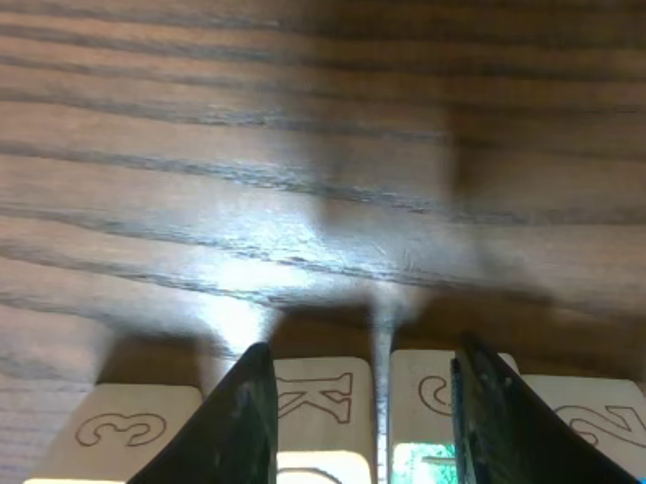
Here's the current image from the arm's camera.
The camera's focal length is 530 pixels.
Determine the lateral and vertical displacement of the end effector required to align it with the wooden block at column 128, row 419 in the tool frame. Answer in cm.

It's 5.3 cm to the left and 3.2 cm down in the gripper's frame.

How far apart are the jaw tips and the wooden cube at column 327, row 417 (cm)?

I estimate 2.4 cm.

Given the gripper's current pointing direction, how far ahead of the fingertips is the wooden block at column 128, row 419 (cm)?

About 1.9 cm.

